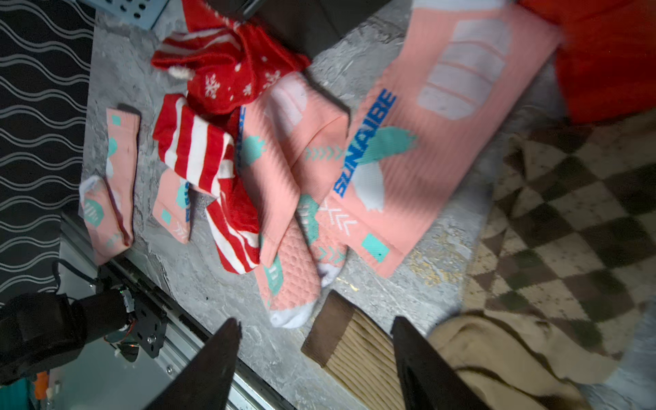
(1) if the hand moves 50 mm straight ahead, does it still fall short of the tan ribbed sock seen at x=354, y=351
Options: No | Yes
Solution: Yes
(2) Estimate the left/right move needed to align the gripper with the tan ribbed sock seen at x=354, y=351.
Options: right 33 mm | left 33 mm
Solution: right 33 mm
(3) how much up/down does the arm need to go, in the gripper's own frame, to face the tan ribbed sock seen at x=354, y=351 straight on
Options: up 125 mm | down 125 mm
Solution: down 125 mm
